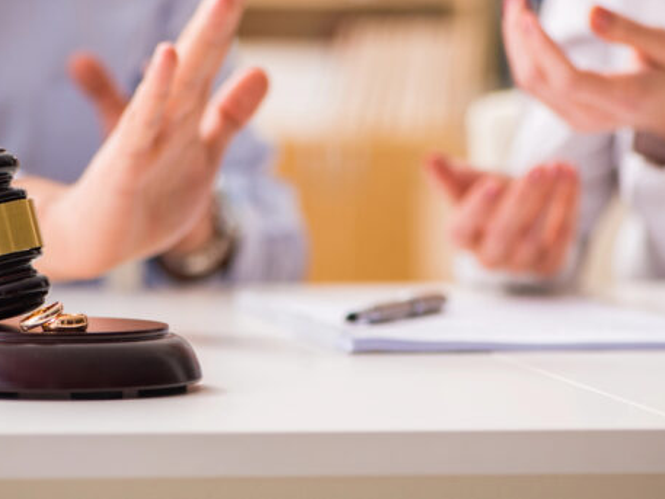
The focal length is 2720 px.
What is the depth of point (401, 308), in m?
1.204
